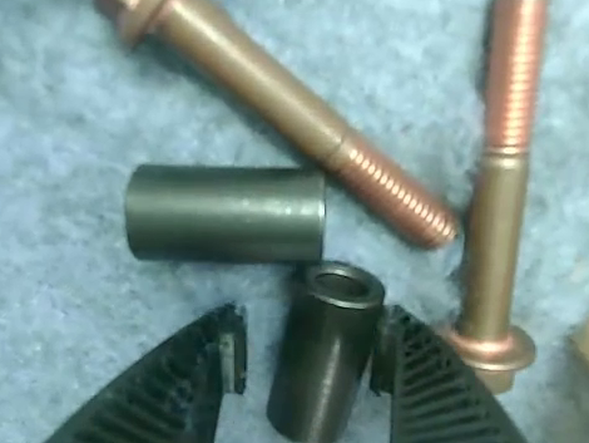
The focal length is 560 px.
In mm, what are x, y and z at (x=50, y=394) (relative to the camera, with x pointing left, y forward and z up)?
(56, 129, -39)

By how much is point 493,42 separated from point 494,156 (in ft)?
0.064

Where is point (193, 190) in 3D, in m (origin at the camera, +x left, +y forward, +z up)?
(0.017, 0.097, 0.005)

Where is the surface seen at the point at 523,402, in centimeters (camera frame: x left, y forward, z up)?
(-5.2, 12.9, -4.1)

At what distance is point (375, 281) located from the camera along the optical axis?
0.114m

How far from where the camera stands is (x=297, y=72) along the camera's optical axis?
0.333ft

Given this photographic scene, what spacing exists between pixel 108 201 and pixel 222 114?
2.9 cm

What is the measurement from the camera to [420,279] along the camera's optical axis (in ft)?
0.385

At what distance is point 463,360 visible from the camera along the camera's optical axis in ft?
0.351

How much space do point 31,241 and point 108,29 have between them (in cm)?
4.6

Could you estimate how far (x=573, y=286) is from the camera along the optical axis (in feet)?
0.385

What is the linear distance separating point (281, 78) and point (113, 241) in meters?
0.049

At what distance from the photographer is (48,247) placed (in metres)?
0.115

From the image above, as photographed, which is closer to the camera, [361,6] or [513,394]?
[361,6]

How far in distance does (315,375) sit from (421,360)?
2.1 cm

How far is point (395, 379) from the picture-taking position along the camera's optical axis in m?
0.101

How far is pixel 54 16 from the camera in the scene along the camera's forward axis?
0.098m

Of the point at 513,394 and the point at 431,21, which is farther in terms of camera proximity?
the point at 513,394

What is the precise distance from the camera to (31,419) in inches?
5.20

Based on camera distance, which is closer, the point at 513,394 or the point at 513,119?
the point at 513,119
